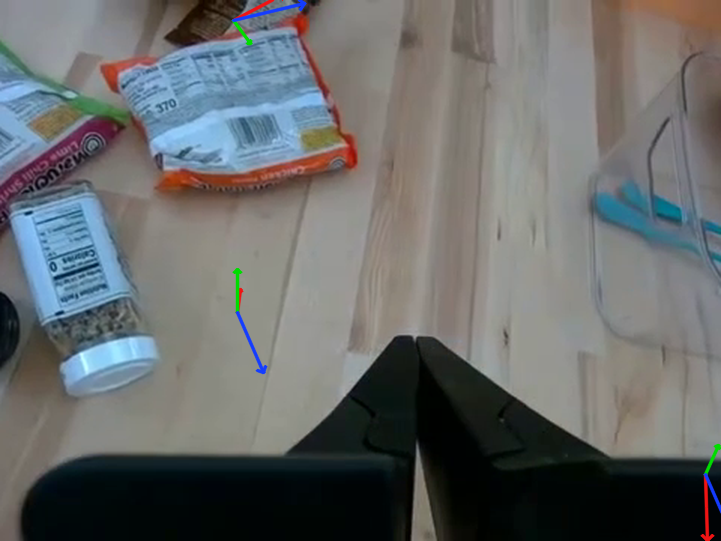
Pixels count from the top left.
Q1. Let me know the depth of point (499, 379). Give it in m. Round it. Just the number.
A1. 0.31

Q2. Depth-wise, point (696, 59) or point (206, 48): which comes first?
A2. point (206, 48)

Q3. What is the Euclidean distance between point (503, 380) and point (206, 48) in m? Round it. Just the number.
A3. 0.29

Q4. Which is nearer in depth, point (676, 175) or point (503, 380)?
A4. point (503, 380)

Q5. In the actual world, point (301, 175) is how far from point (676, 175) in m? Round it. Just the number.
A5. 0.31

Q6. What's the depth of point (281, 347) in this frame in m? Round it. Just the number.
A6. 0.29

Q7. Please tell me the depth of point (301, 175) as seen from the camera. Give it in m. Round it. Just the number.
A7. 0.32

